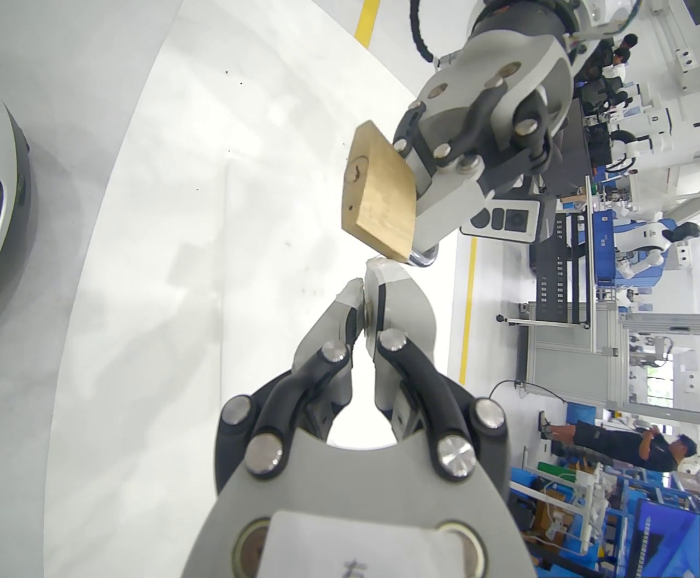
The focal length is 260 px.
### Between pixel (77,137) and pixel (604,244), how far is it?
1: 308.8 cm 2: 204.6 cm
1

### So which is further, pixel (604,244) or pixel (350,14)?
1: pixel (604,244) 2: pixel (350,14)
1

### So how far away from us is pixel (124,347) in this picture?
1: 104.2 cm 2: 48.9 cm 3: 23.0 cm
3

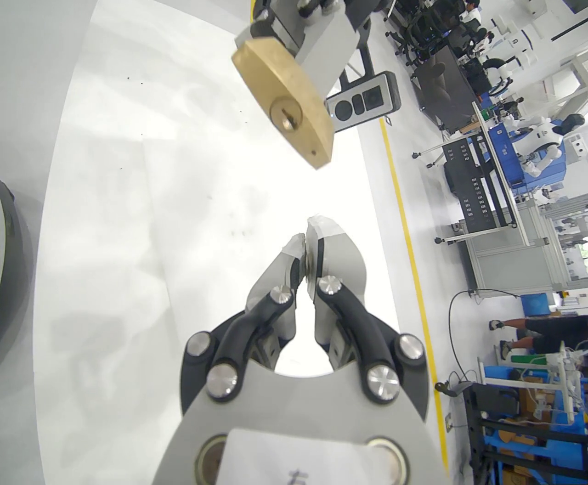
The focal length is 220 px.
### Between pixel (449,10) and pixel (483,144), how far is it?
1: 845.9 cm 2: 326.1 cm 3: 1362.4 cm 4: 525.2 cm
2

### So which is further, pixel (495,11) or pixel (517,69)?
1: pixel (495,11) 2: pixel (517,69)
1

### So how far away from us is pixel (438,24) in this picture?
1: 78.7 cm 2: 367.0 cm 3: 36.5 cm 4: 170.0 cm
2

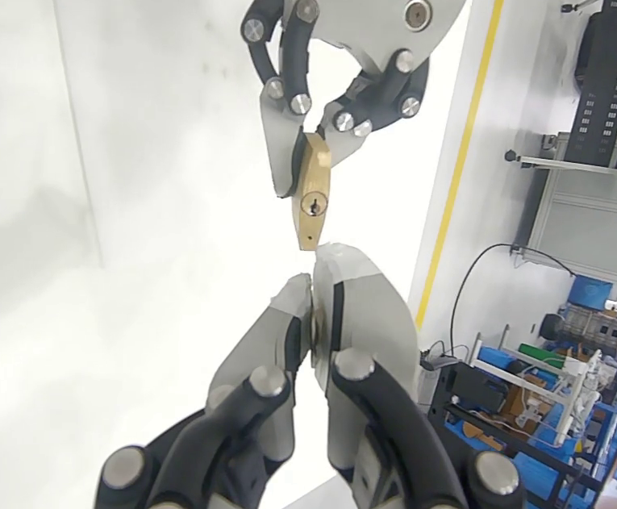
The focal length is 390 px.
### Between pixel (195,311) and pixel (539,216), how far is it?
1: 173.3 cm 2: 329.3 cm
2

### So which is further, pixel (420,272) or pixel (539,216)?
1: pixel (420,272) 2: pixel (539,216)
2

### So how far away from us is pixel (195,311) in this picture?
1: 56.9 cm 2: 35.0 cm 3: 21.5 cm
2

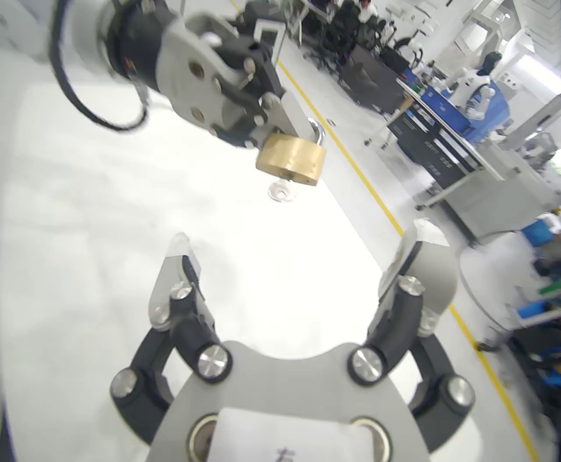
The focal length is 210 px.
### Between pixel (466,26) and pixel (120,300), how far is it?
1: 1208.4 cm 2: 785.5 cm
2

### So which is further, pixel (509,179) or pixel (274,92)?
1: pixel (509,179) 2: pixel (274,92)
1

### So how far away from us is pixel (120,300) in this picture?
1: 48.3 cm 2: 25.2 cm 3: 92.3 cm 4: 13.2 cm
2

